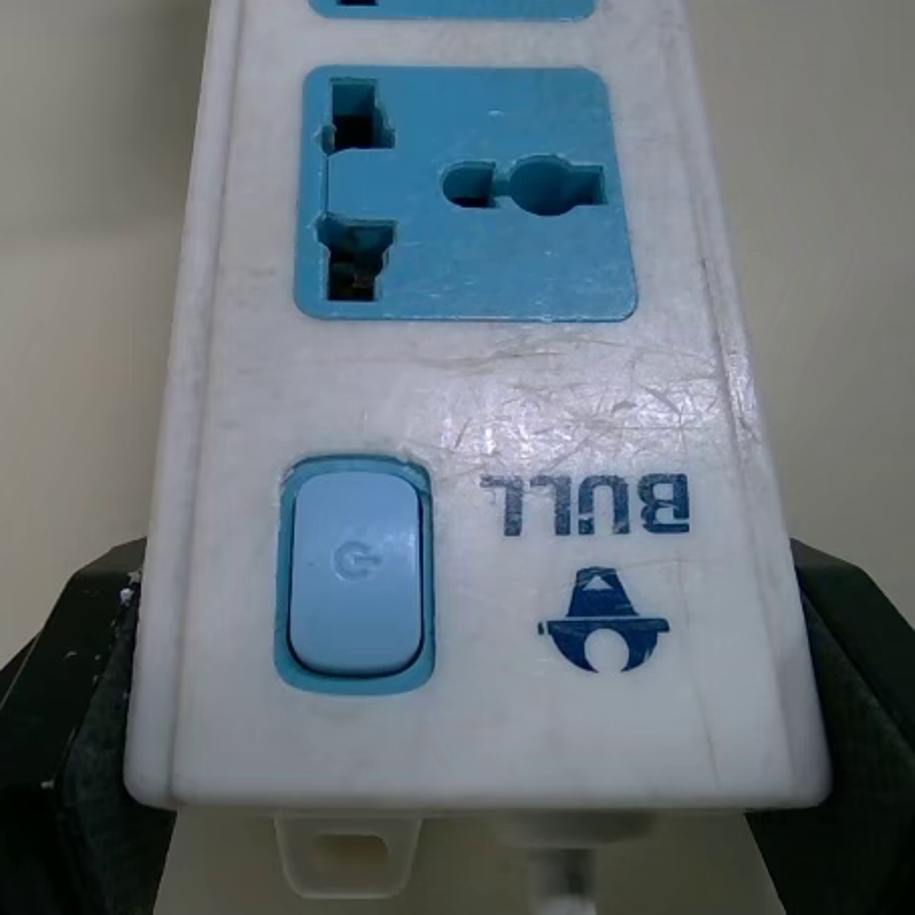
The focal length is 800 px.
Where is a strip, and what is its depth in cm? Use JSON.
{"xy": [470, 404], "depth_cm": 7.4}
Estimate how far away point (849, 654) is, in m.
0.063
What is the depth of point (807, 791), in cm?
6.3
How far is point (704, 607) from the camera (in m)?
0.066
